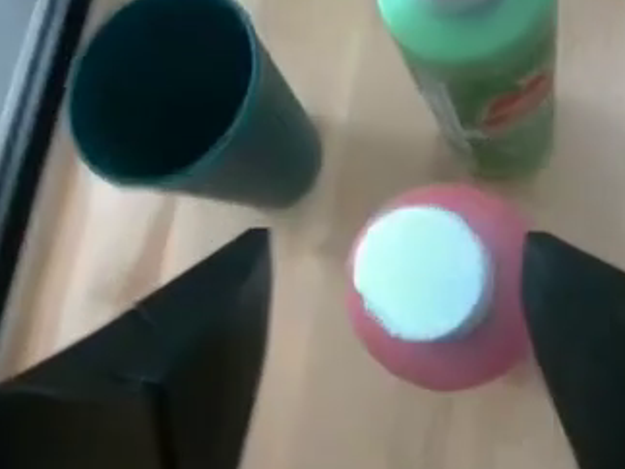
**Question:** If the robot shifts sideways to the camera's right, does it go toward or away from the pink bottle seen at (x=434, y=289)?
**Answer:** toward

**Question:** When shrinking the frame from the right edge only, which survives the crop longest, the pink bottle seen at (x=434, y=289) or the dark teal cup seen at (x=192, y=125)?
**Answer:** the dark teal cup

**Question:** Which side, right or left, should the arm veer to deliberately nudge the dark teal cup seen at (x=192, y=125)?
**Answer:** left

